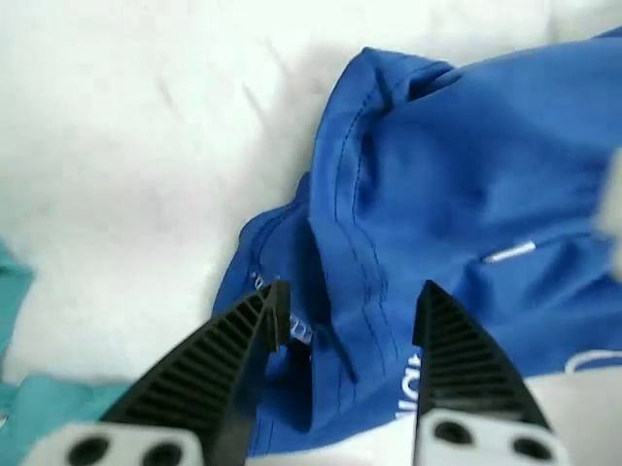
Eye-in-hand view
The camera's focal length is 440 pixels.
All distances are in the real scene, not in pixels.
Tell me the distance between pixel (206,130) and pixel (48,348). A rough figure will do.
=> about 13 cm
Tell me the distance between pixel (231,112) and pixel (128,116). A rough figure will do.
=> about 4 cm
Tell me the distance between pixel (6,333) and pixel (59,232). A rough figure will do.
=> about 6 cm
Depth of pixel (6,333) from the viewer? A rough figure will do.
=> about 21 cm
